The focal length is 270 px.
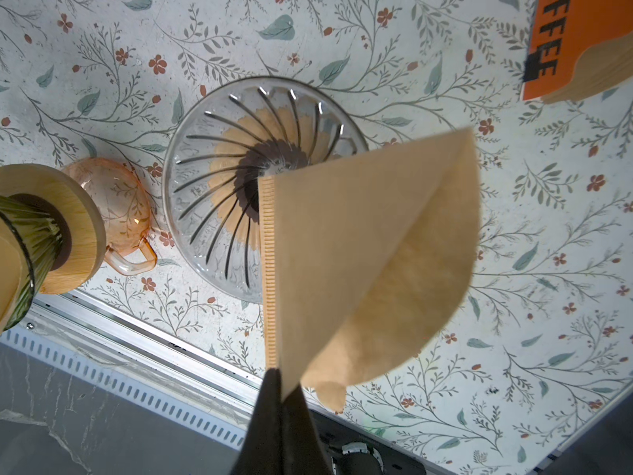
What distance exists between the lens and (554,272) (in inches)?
13.18

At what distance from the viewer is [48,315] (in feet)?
1.015

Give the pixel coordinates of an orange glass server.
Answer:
[112, 222]

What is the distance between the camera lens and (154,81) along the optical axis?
24.3 cm

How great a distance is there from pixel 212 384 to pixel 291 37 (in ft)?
1.318

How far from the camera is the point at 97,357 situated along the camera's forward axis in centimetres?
33.2

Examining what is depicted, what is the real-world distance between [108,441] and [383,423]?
0.413m

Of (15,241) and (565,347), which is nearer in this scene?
(15,241)

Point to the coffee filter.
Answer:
(368, 254)

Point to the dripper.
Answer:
(245,173)

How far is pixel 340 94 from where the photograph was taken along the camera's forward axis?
262 mm

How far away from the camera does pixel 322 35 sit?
245 mm

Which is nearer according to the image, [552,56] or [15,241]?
[15,241]

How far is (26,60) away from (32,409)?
448mm

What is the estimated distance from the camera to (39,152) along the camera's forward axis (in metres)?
0.253

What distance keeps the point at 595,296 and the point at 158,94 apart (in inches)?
20.51

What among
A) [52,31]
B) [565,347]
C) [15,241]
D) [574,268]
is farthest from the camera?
[565,347]

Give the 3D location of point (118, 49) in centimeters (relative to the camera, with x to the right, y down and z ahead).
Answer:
(-19.3, -17.2, 23.2)

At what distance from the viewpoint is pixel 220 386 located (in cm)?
35.8

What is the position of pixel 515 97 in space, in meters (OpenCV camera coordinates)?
(0.187, -0.124, 0.276)
